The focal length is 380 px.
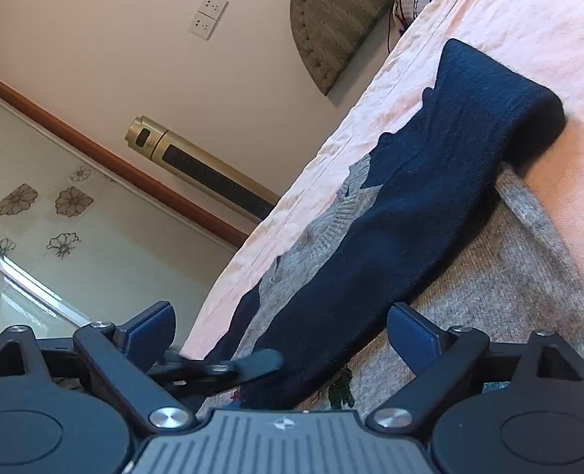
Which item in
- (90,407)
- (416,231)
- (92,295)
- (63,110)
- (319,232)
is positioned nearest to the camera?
(90,407)

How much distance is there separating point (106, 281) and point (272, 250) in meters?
0.899

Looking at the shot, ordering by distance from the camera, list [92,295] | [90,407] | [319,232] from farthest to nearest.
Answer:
[92,295] > [319,232] > [90,407]

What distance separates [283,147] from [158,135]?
18.70 inches

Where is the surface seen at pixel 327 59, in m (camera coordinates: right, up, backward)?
(0.128, 0.621, -1.232)

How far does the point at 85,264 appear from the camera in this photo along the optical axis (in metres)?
1.193

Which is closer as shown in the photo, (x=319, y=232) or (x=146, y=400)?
(x=146, y=400)

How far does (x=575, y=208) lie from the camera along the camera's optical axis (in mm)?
103

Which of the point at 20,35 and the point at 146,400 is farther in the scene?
the point at 20,35

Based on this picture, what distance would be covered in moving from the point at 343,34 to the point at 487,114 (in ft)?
3.960

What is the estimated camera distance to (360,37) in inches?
46.08

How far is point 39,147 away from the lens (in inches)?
55.53

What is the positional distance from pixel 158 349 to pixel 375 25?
1.331 m

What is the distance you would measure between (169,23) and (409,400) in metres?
1.540

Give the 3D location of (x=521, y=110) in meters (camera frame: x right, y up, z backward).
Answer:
(0.092, 0.049, -0.126)

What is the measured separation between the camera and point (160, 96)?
1.398 meters

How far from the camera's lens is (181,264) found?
149.1 cm

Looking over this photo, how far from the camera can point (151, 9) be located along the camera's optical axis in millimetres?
1224

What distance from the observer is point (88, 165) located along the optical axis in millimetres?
1538

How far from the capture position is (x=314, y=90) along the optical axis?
4.326ft

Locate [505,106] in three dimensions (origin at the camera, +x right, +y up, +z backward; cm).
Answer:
(9.2, 5.5, -13.9)

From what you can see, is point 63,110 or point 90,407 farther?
point 63,110

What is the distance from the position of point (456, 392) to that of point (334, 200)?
13.43 inches
